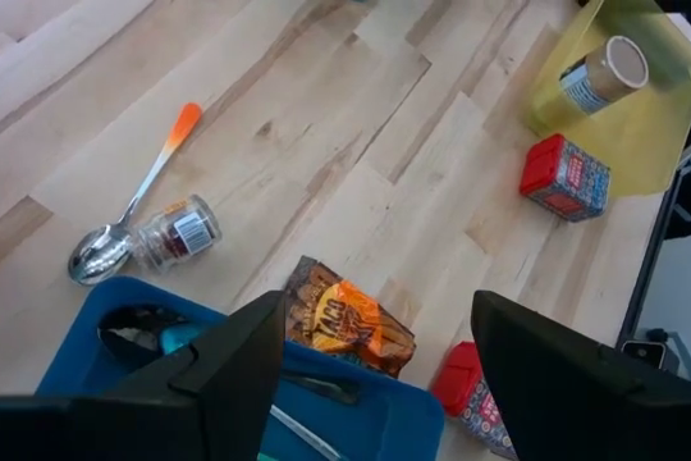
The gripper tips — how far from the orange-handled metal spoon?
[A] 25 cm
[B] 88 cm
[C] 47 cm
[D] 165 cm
A
